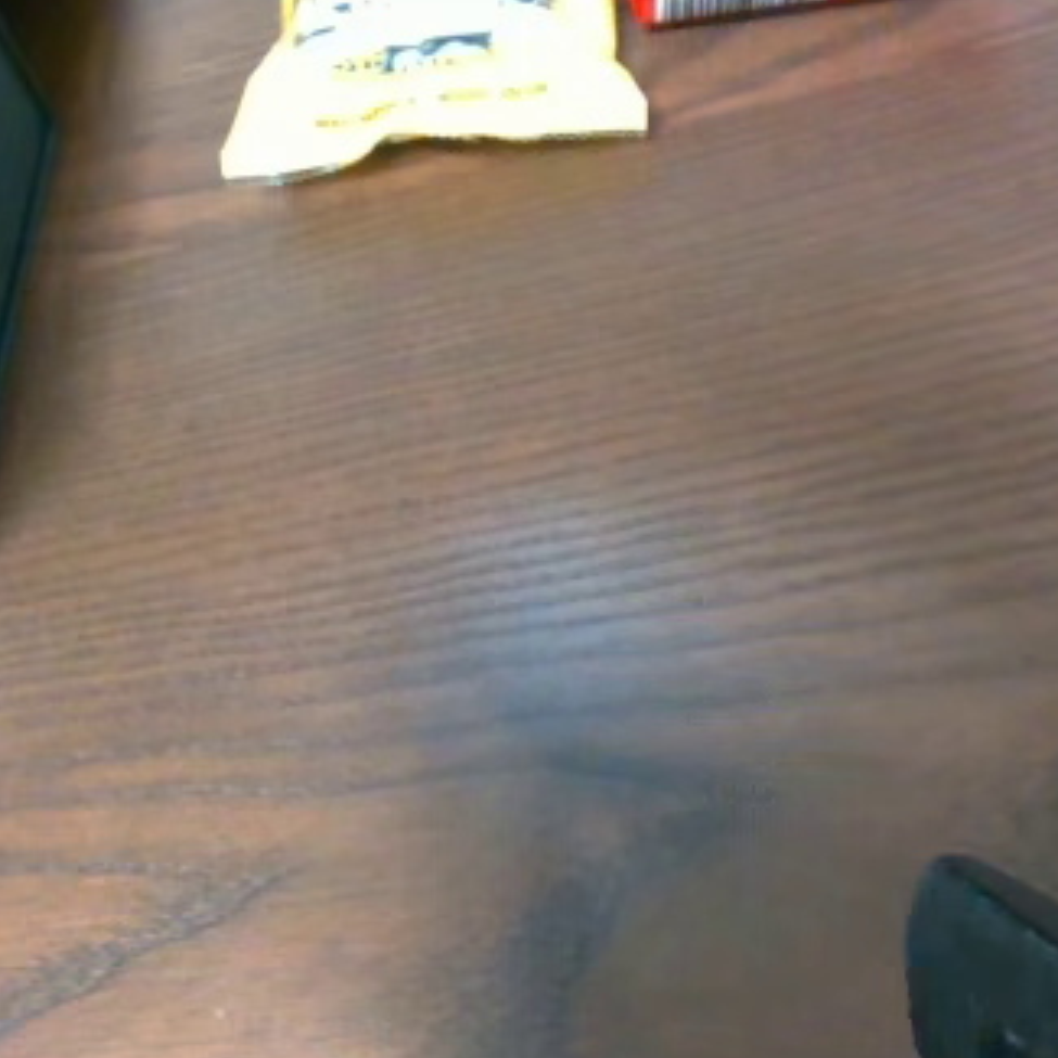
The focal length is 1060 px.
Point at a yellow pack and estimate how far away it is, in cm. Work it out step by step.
Position in the image: (415, 56)
Endpoints: (252, 78), (629, 78)
Apparent size = 629 − 252 = 377 px
Physical size ≈ 10.1 cm
Distance = focal length × physical size / apparent size = 1060 × 10.1 / 377 = 28.4 cm
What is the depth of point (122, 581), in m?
0.24
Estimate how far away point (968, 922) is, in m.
0.09
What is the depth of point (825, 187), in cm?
25.0
